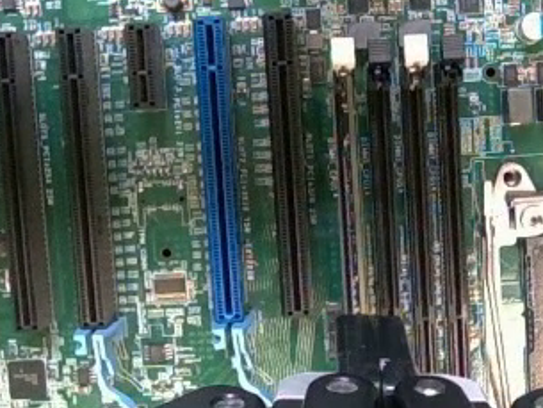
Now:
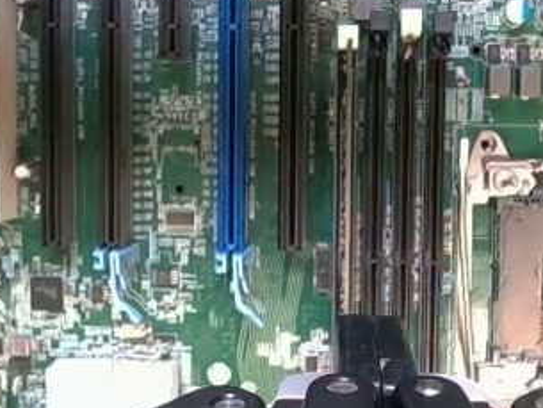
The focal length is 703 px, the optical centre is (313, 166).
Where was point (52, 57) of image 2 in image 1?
[9, 116]
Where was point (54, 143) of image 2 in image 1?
[19, 213]
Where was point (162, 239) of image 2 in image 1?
[152, 310]
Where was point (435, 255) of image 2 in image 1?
[460, 307]
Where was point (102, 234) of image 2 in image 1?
[83, 310]
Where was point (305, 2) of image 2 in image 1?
[292, 33]
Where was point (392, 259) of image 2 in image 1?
[412, 314]
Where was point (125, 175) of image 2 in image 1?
[104, 242]
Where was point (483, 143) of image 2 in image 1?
[505, 176]
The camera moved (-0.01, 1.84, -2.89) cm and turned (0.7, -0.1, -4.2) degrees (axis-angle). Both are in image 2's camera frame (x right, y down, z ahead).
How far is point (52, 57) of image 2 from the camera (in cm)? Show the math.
Same point in image 1: (9, 116)
Lens distortion: small
Without the rotation = (9, 116) rotated by (-0.7, 0.1, 4.2) degrees = (15, 103)
Parallax in y = 103 − 57 = 46 px
Pixels from centre = 103 − 166 = -63 px
Depth = (focal length × move down − pixels from centre × move ahead) ÷ parallax = (703 × 1.84 − (-63) × (-2.89)) ÷ 46 = (1293.52 − 182.07) ÷ 46 = 1111.45 ÷ 46 = 24.2 cm
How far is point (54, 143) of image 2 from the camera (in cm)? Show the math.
Same point in image 1: (19, 213)
Lens distortion: small
Without the rotation = (19, 213) rotated by (-0.7, 0.1, 4.2) degrees = (17, 200)
Parallax in y = 200 − 143 = 57 px
Pixels from centre = 200 − 166 = 34 px
Depth = (focal length × move down − pixels from centre × move ahead) ÷ parallax = (703 × 1.84 − 34 × (-2.89)) ÷ 57 = (1293.52 − (-98.26)) ÷ 57 = 1391.78 ÷ 57 = 24.4 cm
